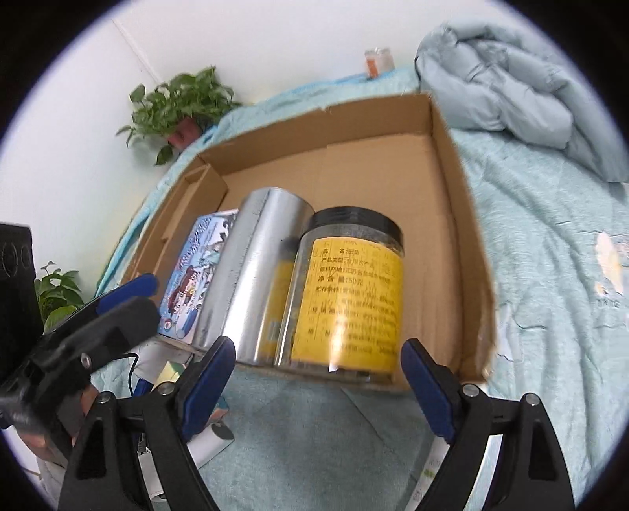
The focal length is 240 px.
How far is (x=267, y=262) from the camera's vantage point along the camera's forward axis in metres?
0.185

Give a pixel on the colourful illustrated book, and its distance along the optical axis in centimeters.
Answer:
(196, 271), 28.3 centimeters

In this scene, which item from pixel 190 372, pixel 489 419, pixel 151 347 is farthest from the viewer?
pixel 151 347

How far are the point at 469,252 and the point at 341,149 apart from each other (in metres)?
0.288

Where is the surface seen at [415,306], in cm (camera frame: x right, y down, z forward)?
(8.6, 2.9, 19.3)

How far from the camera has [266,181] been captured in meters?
0.396

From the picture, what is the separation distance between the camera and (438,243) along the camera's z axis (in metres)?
0.214

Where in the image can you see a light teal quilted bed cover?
(550, 243)

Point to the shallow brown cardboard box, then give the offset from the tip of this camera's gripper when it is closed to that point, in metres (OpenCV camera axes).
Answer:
(460, 219), offset (0.131, -0.084, 0.060)

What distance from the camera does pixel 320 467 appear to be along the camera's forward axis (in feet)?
0.511

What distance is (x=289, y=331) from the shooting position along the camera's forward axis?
146 millimetres

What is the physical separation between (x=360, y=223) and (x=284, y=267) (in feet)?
0.226

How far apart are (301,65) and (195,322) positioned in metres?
0.925

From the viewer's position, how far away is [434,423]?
66mm

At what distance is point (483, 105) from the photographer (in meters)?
0.247

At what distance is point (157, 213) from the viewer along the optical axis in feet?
1.180

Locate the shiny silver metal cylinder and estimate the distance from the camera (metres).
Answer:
[253,275], 0.178 metres

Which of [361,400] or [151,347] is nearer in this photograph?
[361,400]

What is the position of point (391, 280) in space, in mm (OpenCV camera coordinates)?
(48, 6, 147)

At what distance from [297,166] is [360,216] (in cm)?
27.5

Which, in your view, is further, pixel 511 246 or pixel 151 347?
pixel 151 347
